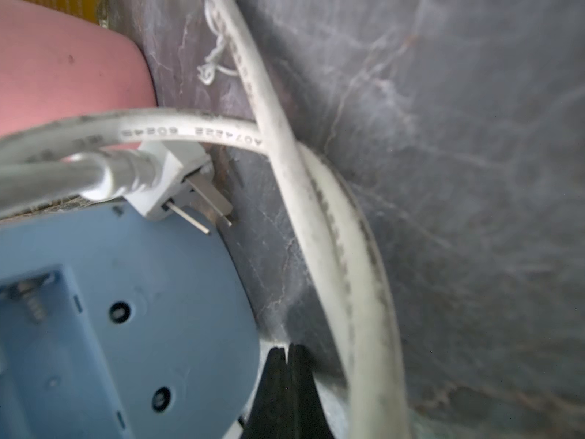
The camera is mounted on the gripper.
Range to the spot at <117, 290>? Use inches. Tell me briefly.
3.0 inches from the camera.
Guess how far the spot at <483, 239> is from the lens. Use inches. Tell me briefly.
Maybe 1.6 inches.
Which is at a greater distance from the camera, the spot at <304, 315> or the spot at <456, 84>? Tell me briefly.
The spot at <304, 315> is more distant.
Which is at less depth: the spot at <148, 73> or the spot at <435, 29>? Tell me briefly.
It's the spot at <435, 29>.
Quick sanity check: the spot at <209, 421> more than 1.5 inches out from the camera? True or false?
true
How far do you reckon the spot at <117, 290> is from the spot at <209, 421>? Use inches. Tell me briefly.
I get 2.1 inches.
